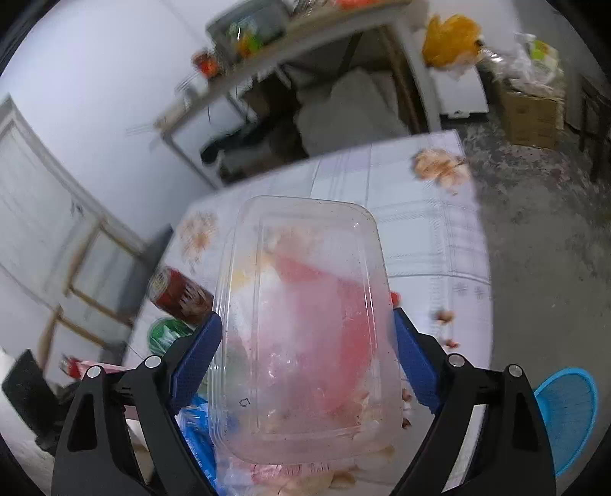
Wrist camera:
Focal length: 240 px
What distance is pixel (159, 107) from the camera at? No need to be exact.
126 cm

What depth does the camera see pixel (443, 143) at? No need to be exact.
29 cm

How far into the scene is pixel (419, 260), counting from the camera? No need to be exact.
22 cm

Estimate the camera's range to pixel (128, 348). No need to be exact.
41 cm

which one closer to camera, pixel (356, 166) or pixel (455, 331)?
Pixel (455, 331)

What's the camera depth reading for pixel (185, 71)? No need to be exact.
136 cm

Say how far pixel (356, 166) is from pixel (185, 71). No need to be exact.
203 cm

